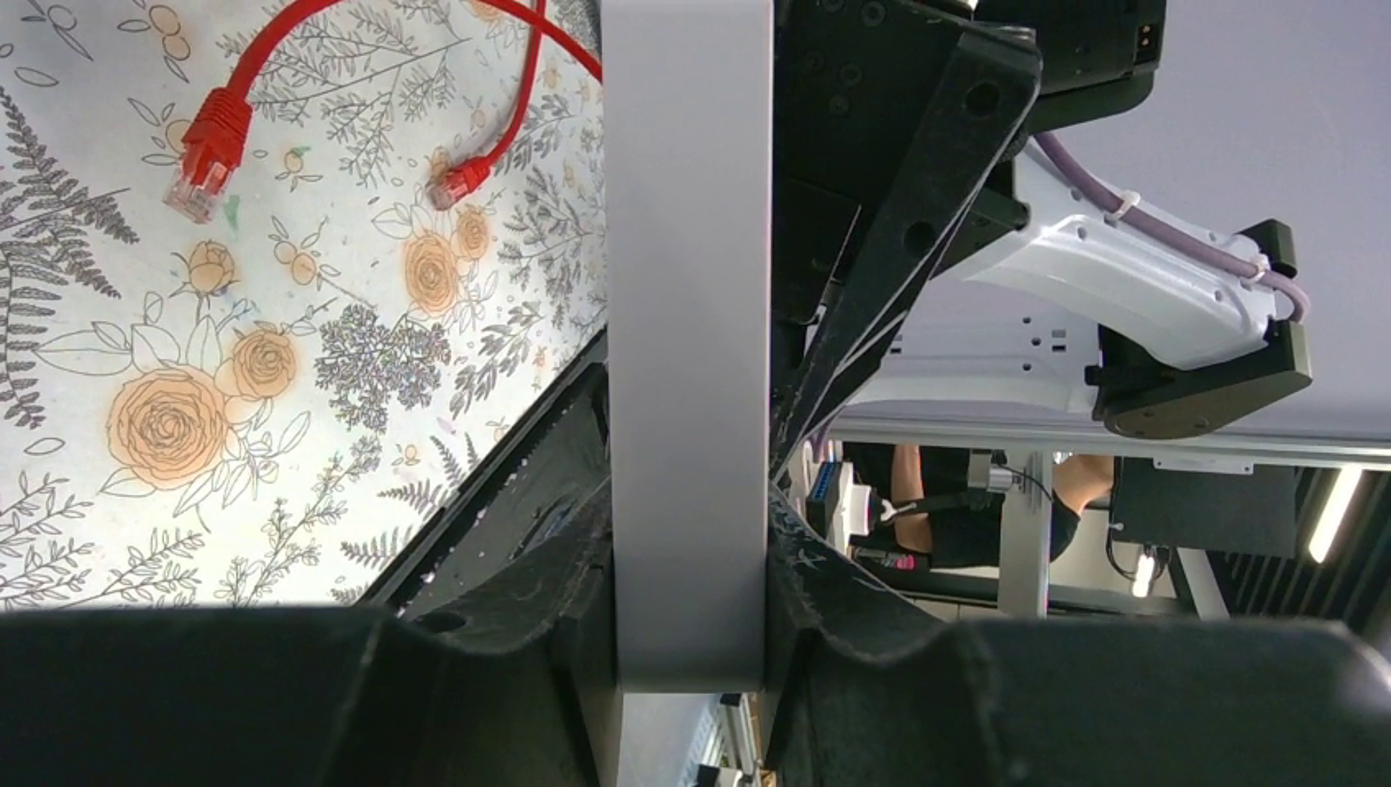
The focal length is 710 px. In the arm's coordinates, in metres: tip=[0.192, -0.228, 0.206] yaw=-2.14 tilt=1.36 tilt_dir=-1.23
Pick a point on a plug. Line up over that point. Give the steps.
Plug: pixel (215, 138)
Going straight down, the gripper lands at: (88, 461)
Error right in the picture ≈ 0.032 m
Error up in the picture ≈ 0.110 m
Picture right, in the arm's axes = (cos(yaw), sin(yaw)) = (cos(-2.14), sin(-2.14)) = (-0.539, -0.842)
Picture up, in the arm's axes = (-sin(yaw), cos(yaw)) = (0.842, -0.539)
Move = error right × picture right + error up × picture up = 0.032 × (-0.539, -0.842) + 0.110 × (0.842, -0.539) = (0.075, -0.086) m
New position = tip + move = (0.192, -0.228) + (0.075, -0.086) = (0.267, -0.314) m
Length of the move = √(0.075² + (-0.086)²) = 0.114 m
Lined up before moving (within 0.02 m)? 0.114 ≥ 0.02, so no
